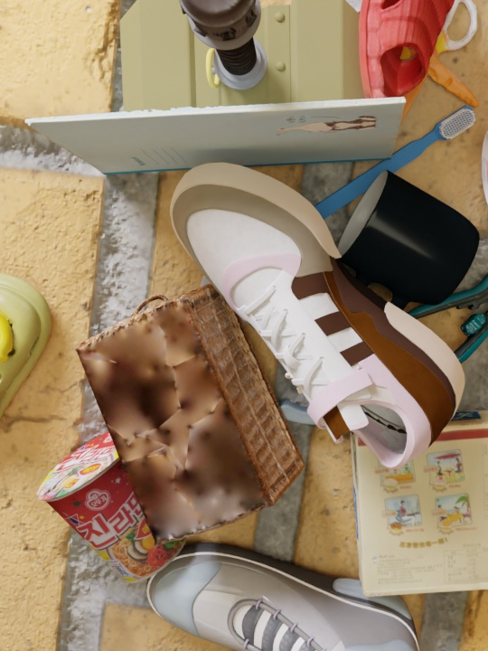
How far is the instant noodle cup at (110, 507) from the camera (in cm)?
73.0
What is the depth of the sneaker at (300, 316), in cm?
65.1
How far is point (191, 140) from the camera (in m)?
0.629
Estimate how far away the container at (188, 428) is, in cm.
69.0
